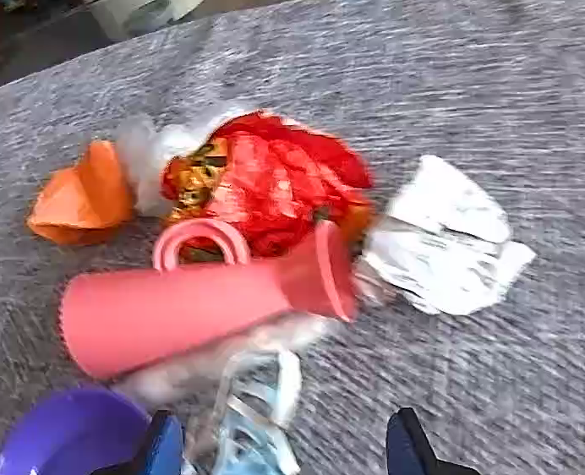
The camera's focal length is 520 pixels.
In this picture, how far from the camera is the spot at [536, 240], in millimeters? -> The depth of the spot at [536, 240] is 155 millimeters.
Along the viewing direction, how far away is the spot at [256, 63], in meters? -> Looking through the camera, the spot at [256, 63] is about 0.264 meters away.
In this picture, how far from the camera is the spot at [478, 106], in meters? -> From the lens, the spot at [478, 106] is about 0.198 meters away.
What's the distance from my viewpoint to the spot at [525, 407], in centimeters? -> The spot at [525, 407] appears at a camera distance of 12.6 centimeters.
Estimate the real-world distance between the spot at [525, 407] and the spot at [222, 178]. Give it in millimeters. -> distance from the spot at [525, 407] to the spot at [222, 178] is roughly 108 millimeters
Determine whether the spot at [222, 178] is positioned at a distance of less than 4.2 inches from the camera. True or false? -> false
